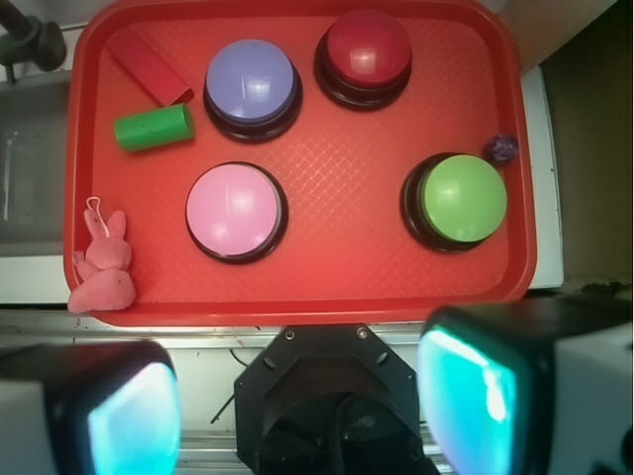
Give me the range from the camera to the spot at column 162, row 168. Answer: around 281 millimeters
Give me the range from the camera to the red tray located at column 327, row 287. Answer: around 280 millimeters
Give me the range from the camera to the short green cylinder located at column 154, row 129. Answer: around 258 millimeters
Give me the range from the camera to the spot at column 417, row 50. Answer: around 291 millimeters
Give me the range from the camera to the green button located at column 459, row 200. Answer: around 249 millimeters
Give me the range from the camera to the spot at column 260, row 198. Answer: around 251 millimeters
